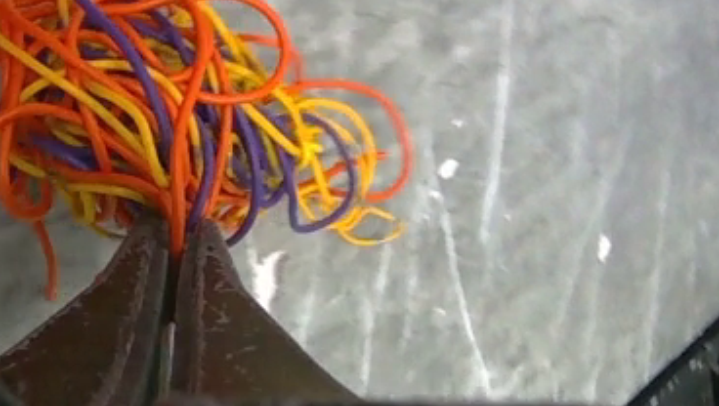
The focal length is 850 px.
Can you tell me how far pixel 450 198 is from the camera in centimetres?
28.6

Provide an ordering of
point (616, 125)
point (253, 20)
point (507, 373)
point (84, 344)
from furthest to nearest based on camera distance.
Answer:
1. point (616, 125)
2. point (507, 373)
3. point (253, 20)
4. point (84, 344)

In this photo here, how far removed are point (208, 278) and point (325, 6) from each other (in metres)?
0.143

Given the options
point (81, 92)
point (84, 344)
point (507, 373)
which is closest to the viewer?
point (84, 344)

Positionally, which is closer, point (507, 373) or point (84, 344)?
point (84, 344)

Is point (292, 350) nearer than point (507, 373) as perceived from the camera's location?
Yes

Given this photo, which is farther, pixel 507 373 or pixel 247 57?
pixel 507 373

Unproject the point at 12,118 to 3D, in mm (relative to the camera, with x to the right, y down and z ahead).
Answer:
(-60, -14, 137)

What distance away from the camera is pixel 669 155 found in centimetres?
39.6

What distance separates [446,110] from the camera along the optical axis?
11.02 inches

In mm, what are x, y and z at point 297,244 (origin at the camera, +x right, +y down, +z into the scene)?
(-18, 12, 239)

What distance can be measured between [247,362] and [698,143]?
0.373m

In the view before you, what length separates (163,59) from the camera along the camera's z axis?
0.507 ft

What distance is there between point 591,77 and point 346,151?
0.456 feet

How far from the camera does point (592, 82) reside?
34.4cm

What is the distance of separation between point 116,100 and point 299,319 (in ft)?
0.383

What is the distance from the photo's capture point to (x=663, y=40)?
0.383 m

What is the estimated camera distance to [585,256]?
0.351 meters

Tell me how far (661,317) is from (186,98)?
12.28 inches

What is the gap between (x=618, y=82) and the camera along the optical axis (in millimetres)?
358

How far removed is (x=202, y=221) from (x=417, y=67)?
14.7 cm

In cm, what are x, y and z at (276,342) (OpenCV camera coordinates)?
(-0.9, 1.5, 9.1)

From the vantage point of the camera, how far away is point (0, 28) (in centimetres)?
14.1
